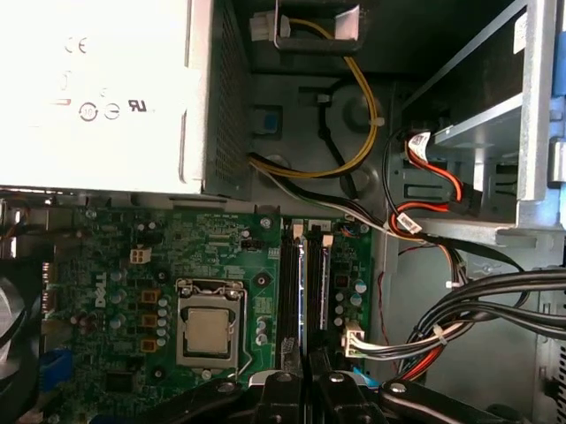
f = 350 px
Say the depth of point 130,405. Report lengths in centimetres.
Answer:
~26.4 centimetres.
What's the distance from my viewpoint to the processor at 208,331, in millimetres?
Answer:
~256 millimetres.
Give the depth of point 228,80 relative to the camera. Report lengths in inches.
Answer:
~6.2 inches.
